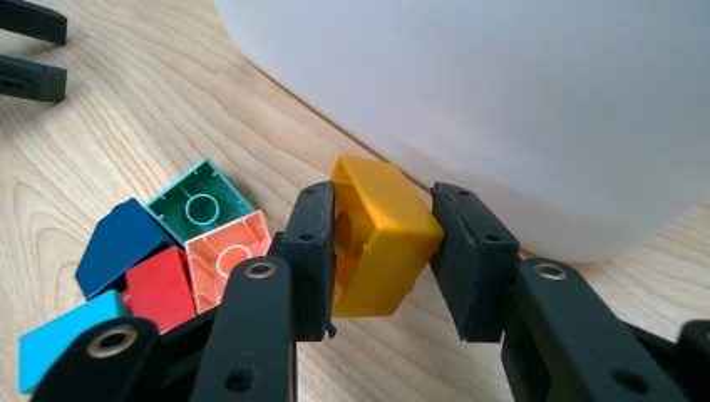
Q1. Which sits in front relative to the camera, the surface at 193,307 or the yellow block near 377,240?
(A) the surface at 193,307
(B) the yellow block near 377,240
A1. (B) the yellow block near 377,240

